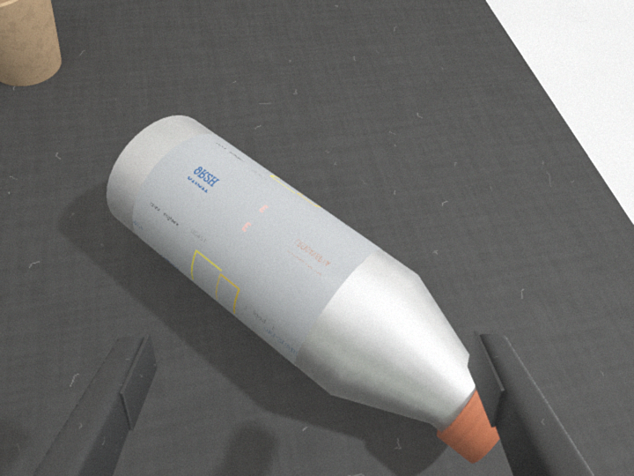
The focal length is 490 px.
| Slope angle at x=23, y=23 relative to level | 80 degrees |
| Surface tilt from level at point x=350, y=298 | 14 degrees |
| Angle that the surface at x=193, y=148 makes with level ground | 10 degrees |
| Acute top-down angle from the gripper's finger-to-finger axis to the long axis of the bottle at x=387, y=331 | 39 degrees |
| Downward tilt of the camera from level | 58 degrees |
